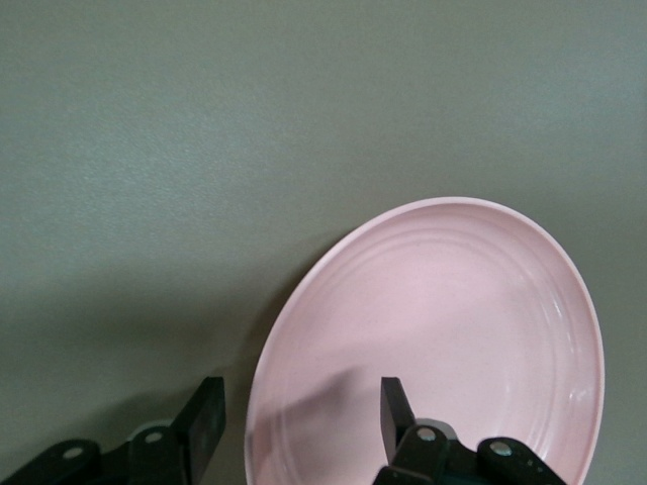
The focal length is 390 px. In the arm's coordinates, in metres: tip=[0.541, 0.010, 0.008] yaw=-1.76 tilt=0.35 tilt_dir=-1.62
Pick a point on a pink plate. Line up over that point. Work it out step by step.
Pink plate: at (450, 295)
Spot straight below the gripper: (296, 387)
Gap right in the image: about 0.084 m
Gap up in the image: about 0.034 m
Image right, in the arm's axes = (cos(yaw), sin(yaw)) = (cos(-1.76), sin(-1.76)) = (-0.188, -0.982)
Image up, in the arm's axes = (-sin(yaw), cos(yaw)) = (0.982, -0.188)
Move = gap right * image right + gap up * image up = 0.084 * (-0.188, -0.982) + 0.034 * (0.982, -0.188) = (0.018, -0.089) m
Goal = tip + move = (0.541, 0.010) + (0.018, -0.089) = (0.559, -0.079) m
Distance to move = sqrt(0.018^2 + (-0.089)^2) = 0.091 m
Lined up before the move (within 0.02 m)? 0.091 >= 0.02, so no
